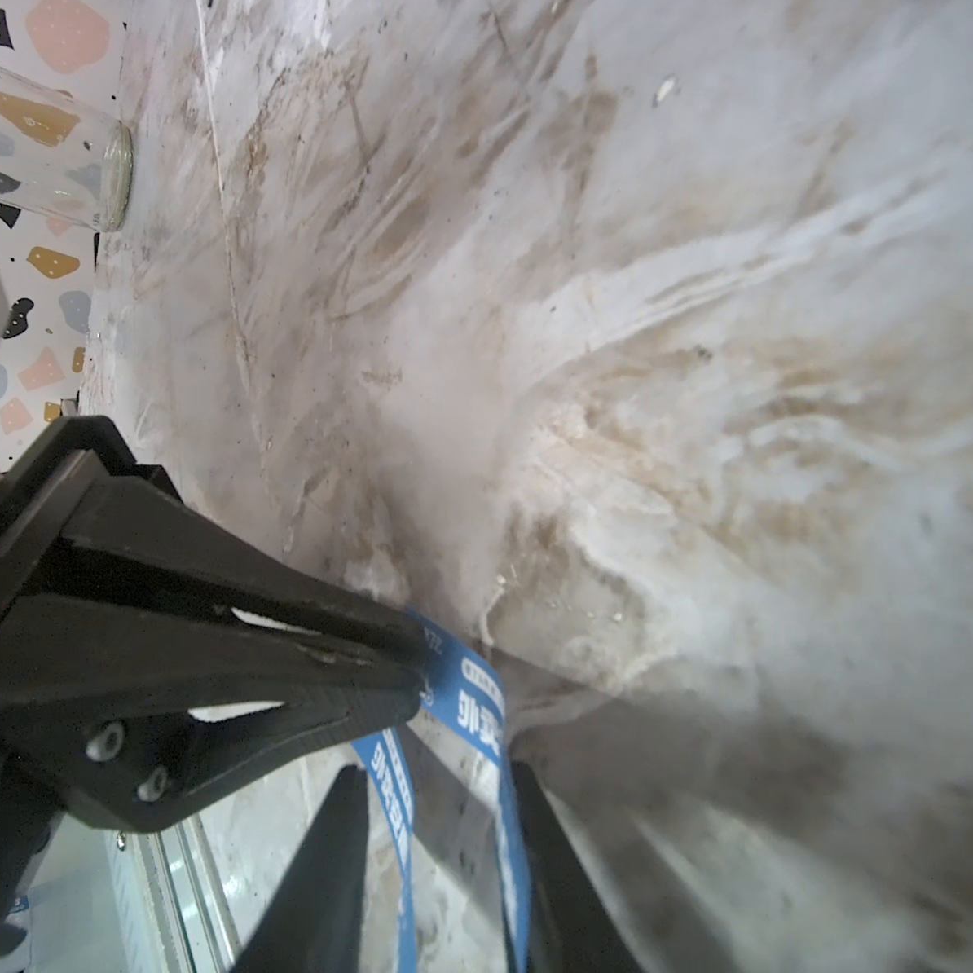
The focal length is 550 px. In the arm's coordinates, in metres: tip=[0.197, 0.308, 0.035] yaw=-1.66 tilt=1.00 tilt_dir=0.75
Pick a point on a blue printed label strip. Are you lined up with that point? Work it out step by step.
Blue printed label strip: pixel (464, 693)
Where the gripper would land if lowered straight down: (515, 765)
Gap right in the picture: about -0.012 m
Gap up in the picture: about 0.011 m
Picture right, in the arm's axes = (cos(yaw), sin(yaw)) = (cos(-1.66), sin(-1.66)) = (-0.089, -0.996)
Picture up, in the arm's axes = (-sin(yaw), cos(yaw)) = (0.996, -0.089)
Move = gap right * picture right + gap up * picture up = -0.012 * (-0.089, -0.996) + 0.011 * (0.996, -0.089) = (0.012, 0.011) m
Goal = tip + move = (0.197, 0.308) + (0.012, 0.011) = (0.209, 0.319) m
Distance to move = sqrt(0.012^2 + 0.011^2) = 0.016 m
Lined up (within 0.02 m)? 0.016 < 0.02, so yes
